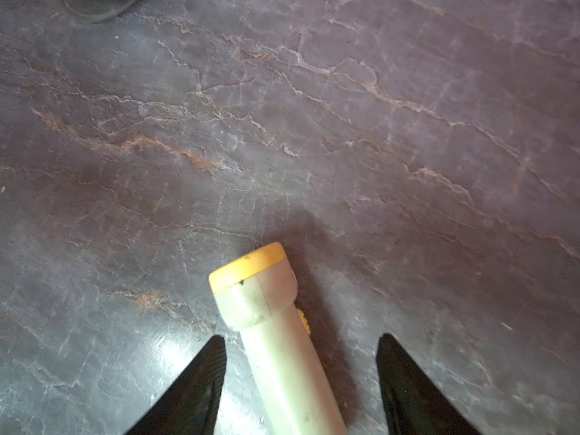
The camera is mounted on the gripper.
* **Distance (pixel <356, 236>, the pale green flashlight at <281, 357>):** 0.08 m.
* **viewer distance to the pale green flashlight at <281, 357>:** 0.12 m.
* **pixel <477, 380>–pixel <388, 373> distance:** 0.10 m.
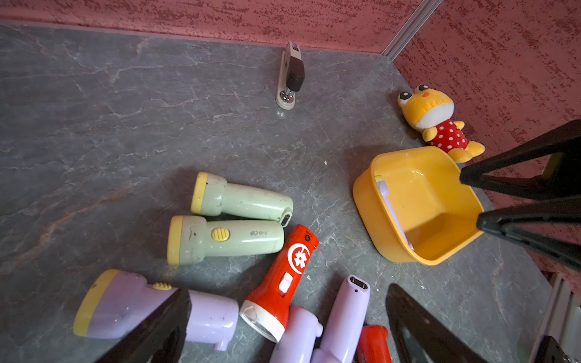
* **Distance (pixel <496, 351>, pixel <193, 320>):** 0.48 m.
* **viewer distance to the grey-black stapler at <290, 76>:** 0.34 m.
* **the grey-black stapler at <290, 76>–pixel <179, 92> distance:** 0.18 m.
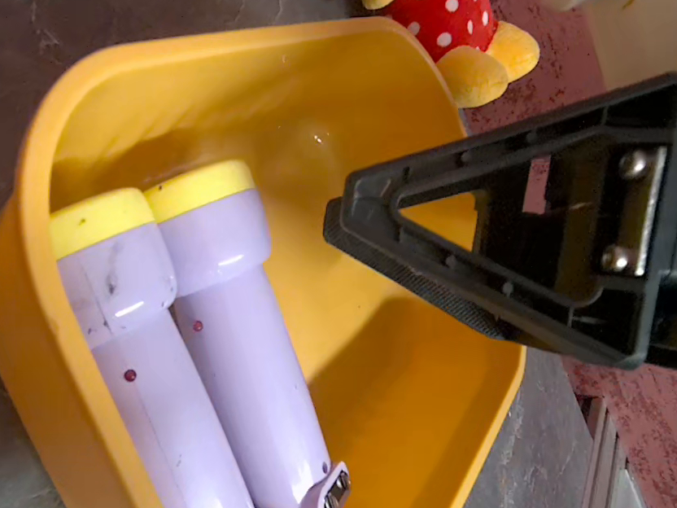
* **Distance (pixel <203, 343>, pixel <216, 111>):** 0.08 m.
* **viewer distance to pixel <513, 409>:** 0.44 m.
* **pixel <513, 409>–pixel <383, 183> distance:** 0.32 m.
